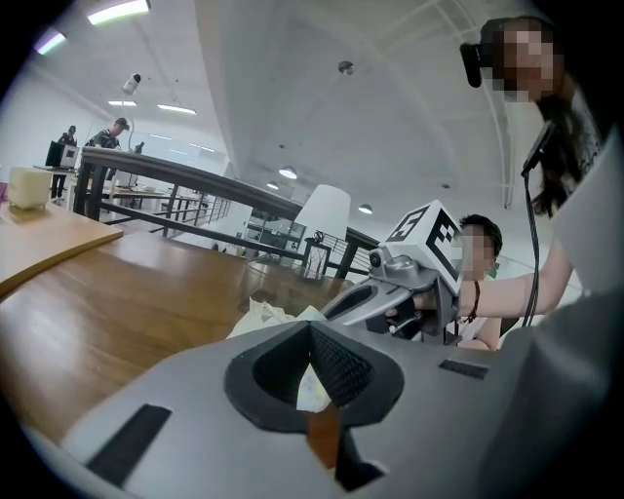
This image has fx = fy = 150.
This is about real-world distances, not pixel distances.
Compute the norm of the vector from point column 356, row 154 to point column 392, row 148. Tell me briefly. About 2.9 ft apart.
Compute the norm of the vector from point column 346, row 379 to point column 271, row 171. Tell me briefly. About 20.8 ft apart.
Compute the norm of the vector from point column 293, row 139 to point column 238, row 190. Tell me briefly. About 12.5 ft apart.
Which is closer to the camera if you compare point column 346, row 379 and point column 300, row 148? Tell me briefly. Point column 346, row 379, by the look of it.
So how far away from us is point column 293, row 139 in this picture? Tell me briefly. Around 10.9 ft.
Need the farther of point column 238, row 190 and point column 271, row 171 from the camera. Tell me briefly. Point column 271, row 171, by depth.
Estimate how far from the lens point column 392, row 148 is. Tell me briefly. Close to 8.2 ft.
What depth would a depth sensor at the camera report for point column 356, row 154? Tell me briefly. About 10.3 ft from the camera.
